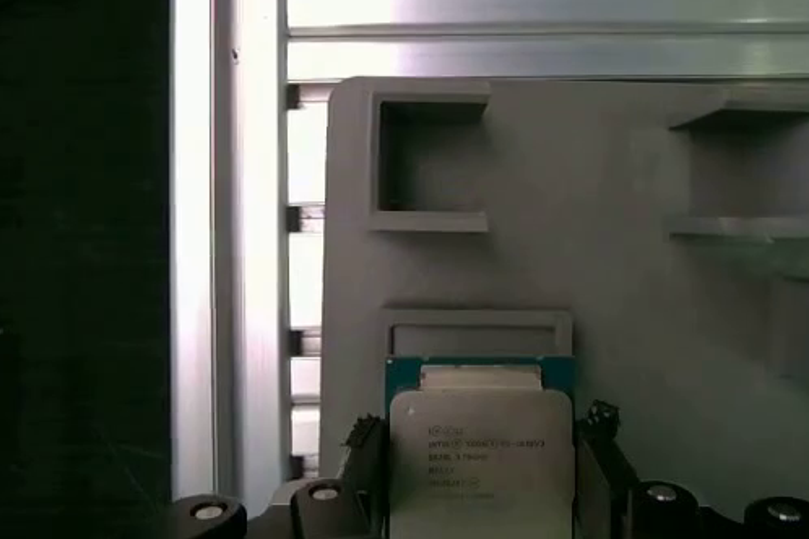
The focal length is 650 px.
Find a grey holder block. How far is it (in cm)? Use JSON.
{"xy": [764, 155], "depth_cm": 19.5}
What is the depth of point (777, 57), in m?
0.21
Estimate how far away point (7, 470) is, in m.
1.01
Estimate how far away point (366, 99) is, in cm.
16.8
